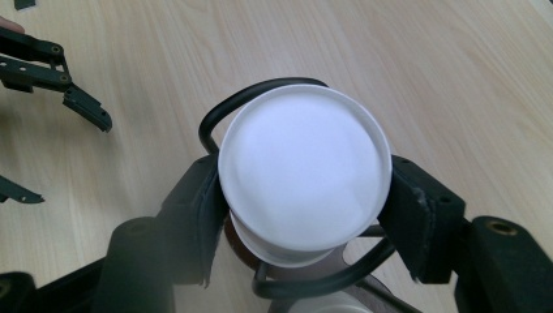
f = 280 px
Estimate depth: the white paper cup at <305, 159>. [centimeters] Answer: around 8.5 cm
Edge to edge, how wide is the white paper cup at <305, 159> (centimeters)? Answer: around 5.0 cm
